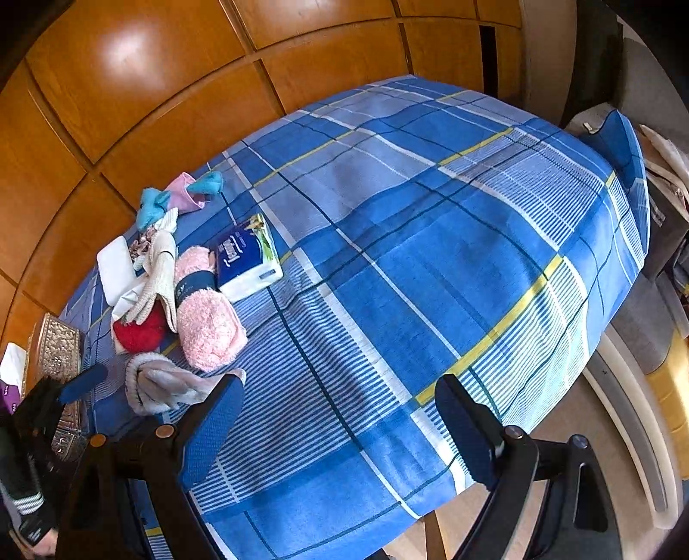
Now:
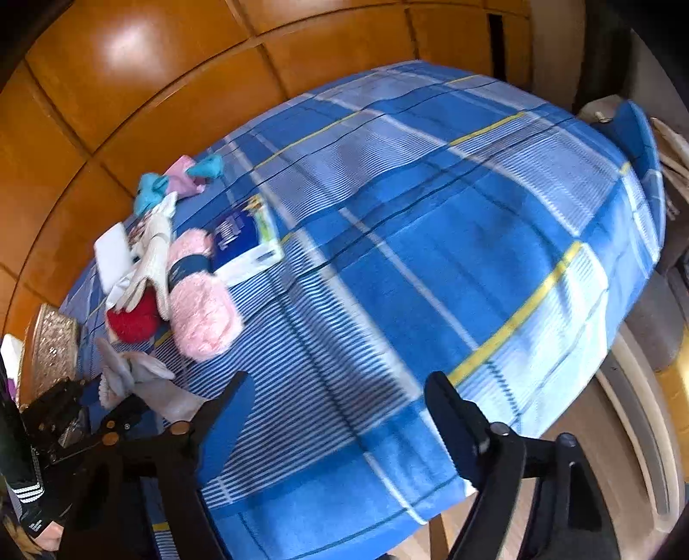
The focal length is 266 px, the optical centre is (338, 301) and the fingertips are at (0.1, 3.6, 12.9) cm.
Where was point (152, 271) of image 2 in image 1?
[162, 287]
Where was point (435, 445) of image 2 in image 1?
[424, 444]
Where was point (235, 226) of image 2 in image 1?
[238, 245]
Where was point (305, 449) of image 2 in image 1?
[307, 449]
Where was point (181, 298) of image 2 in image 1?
[189, 313]
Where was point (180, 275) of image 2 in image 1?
[187, 291]
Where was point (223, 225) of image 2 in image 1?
[227, 243]
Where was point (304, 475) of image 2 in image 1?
[306, 473]
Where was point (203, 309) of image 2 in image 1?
[211, 323]
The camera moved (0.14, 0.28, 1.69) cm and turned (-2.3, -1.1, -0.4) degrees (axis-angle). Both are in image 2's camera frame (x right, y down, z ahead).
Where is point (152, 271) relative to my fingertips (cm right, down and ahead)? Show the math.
Match in image 1: (162, 287)
Lens distortion: too large to triangulate
Estimated depth ~ 15.2 cm
Right of the camera ~ -13.1 cm
Down from the camera ~ -2.1 cm
From the fingertips = (right, down, depth) - fingertips = (-13.1, -2.1, 15.2) - (0.1, 3.6, 12.9) = (-13.2, -5.7, 2.3) cm
Between the fingers? no
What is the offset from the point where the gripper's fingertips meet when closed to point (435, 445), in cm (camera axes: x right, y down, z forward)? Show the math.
Match in image 1: (424, 444)
Lens distortion: large, but it mostly cancels out here
Corrected for the turn = (424, 444) rotated by (2.3, 1.1, 0.4) degrees = (427, 432)
Disparity in y = 432 - 445 = -13 px
Pixels from centre = 432 - 301 = 131 px
Depth = (focal length * move down - pixels from centre * move ahead) / disparity = (266 * 0.28 - 131 * 1.69) / (-13) = (74.48 - 221.39) / (-13) = -146.91 / (-13) = 11.3 cm
Right of the camera ~ 4.8 cm
Down from the camera ~ 7.3 cm
From the fingertips = (right, down, depth) - fingertips = (4.8, 7.3, 11.3) - (0.1, 3.6, 12.9) = (4.7, 3.7, -1.6) cm
Between the fingers? no
